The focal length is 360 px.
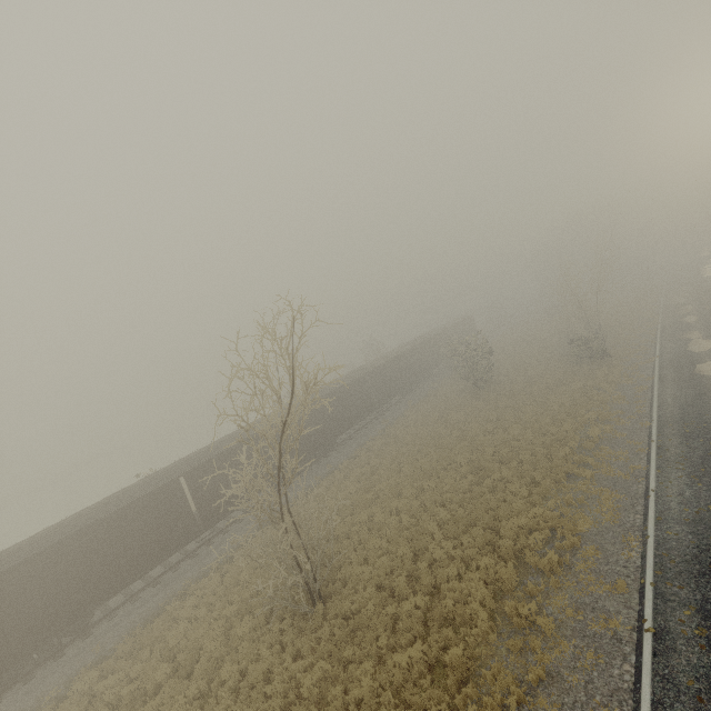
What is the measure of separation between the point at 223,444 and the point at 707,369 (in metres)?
30.9

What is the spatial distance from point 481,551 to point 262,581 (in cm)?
1016

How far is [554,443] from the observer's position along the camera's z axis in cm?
1978

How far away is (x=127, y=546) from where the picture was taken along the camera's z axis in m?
17.5

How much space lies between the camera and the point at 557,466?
1783 centimetres

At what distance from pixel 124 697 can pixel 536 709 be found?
1338 centimetres

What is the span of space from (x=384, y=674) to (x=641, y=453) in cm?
1493

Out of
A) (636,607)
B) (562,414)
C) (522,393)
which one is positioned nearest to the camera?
(636,607)

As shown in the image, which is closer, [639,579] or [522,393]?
[639,579]

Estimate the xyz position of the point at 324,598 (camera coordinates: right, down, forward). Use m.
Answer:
(-1.27, 10.10, 14.79)

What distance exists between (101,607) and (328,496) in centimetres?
1276

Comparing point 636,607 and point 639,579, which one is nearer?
point 636,607

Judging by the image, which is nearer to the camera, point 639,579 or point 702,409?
point 639,579

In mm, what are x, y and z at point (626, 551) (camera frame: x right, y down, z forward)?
(9203, 6670, 12094)

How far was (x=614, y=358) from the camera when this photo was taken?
97.6 ft

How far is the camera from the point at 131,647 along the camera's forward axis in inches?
594

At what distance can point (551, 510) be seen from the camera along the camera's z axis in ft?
50.0

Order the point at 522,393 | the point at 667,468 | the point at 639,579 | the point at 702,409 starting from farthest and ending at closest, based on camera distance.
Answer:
1. the point at 522,393
2. the point at 702,409
3. the point at 667,468
4. the point at 639,579

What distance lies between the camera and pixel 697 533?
11.6m

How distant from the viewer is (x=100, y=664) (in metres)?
14.8
